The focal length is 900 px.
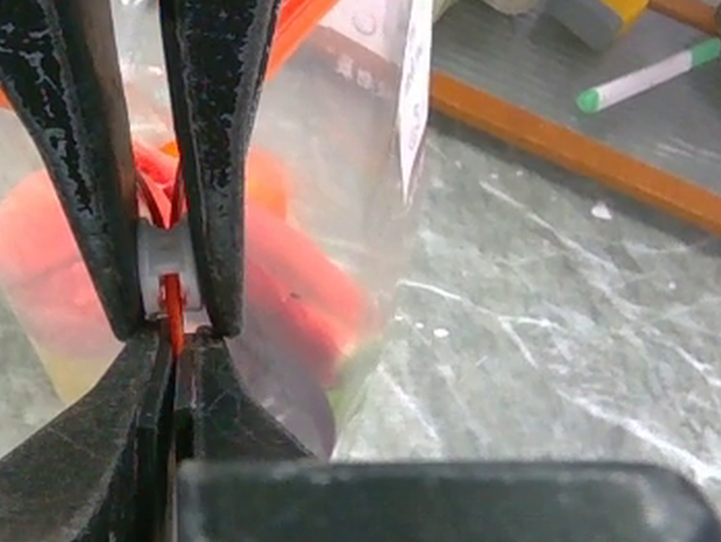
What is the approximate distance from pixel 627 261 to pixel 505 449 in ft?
0.464

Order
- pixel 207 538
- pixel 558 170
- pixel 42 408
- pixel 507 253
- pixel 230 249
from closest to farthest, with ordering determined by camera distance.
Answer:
1. pixel 207 538
2. pixel 230 249
3. pixel 42 408
4. pixel 507 253
5. pixel 558 170

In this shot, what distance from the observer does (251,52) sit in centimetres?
10.9

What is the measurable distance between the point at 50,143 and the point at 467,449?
32.5 cm

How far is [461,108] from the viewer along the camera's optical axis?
494mm

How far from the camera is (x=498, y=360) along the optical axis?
442 mm

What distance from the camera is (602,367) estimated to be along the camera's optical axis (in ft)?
1.505

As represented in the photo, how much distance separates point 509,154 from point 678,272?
108 mm

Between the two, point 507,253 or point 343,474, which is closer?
point 343,474

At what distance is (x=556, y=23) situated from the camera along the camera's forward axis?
57.2 centimetres

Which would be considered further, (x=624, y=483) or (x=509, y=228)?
(x=509, y=228)

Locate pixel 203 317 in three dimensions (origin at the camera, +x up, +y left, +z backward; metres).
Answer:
(-0.007, 0.025, -0.140)

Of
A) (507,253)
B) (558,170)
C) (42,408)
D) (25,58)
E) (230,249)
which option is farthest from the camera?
(558,170)

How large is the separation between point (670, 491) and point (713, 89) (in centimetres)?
59.8

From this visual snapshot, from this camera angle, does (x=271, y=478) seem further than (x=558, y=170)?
No

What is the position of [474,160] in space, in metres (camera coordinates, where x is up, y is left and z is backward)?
(0.061, -0.060, -0.508)

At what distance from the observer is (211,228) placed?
126 millimetres

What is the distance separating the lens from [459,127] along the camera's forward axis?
1.704 feet

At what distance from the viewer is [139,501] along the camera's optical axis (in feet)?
0.242

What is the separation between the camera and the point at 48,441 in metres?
0.090

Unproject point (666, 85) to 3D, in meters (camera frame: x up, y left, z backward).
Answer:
(0.114, -0.183, -0.577)

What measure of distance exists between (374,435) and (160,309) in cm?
27.4
